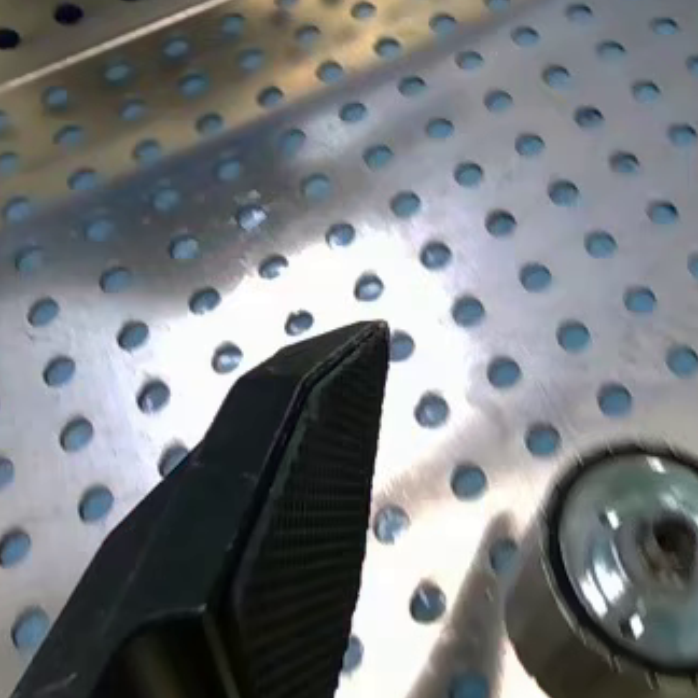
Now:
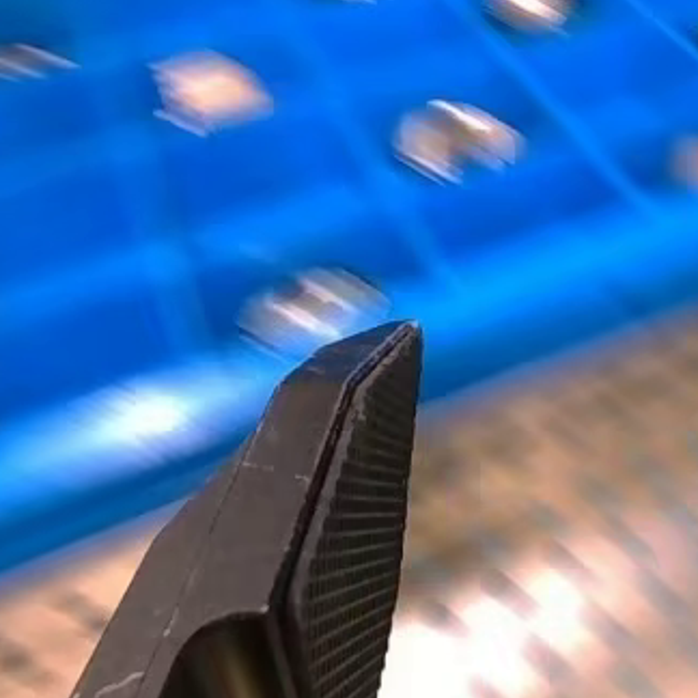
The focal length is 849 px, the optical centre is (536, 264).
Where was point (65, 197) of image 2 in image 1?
out of view
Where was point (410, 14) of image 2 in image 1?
out of view
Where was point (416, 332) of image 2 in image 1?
on the gripper
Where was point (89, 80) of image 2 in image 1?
out of view
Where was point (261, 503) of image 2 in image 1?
on the gripper
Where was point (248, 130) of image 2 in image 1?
out of view
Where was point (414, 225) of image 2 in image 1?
out of view
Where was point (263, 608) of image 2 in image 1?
on the gripper
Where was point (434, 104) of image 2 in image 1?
out of view
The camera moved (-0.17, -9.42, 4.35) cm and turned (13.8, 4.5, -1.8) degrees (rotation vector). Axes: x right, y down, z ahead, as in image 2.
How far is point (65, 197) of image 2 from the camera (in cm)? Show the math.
Match in image 1: out of view, so can't triangulate
Depth by eye ~ 23.3 cm
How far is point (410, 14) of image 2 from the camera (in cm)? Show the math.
Match in image 1: out of view, so can't triangulate
Depth by eye ~ 29.9 cm
